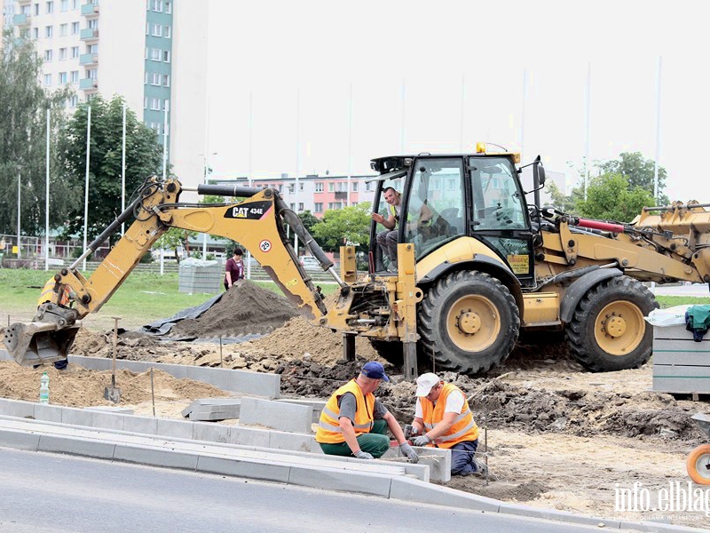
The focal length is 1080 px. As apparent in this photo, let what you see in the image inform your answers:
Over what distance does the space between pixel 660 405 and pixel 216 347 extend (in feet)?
29.5

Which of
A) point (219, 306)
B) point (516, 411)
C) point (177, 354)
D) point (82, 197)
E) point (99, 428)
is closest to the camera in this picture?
point (99, 428)

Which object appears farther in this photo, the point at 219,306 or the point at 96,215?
the point at 96,215

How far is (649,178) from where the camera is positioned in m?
67.6

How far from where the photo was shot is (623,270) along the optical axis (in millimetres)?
17422

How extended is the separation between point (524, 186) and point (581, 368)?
2.97m

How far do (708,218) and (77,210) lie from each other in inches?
2160

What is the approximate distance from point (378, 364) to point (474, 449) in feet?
4.09

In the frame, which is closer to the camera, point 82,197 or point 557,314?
point 557,314

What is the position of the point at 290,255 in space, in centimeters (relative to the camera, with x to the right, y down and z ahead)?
(-92, -16, 1543)

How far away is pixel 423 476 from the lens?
8703mm

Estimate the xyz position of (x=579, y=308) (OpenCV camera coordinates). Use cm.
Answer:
(335, 63, 1608)

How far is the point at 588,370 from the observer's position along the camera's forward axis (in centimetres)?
1647

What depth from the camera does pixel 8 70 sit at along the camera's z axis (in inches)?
2638

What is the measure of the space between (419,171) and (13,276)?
32437 mm

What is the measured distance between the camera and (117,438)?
10.2m

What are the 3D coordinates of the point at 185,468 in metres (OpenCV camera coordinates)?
(-1.47, 1.76, 9.39)

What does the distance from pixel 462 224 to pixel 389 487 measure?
7551 millimetres

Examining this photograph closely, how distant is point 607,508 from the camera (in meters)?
8.20

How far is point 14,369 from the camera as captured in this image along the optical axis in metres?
14.9

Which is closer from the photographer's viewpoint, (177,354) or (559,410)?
(559,410)

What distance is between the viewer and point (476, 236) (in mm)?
15609

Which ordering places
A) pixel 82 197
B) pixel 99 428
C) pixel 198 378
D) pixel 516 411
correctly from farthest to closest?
pixel 82 197 → pixel 198 378 → pixel 516 411 → pixel 99 428
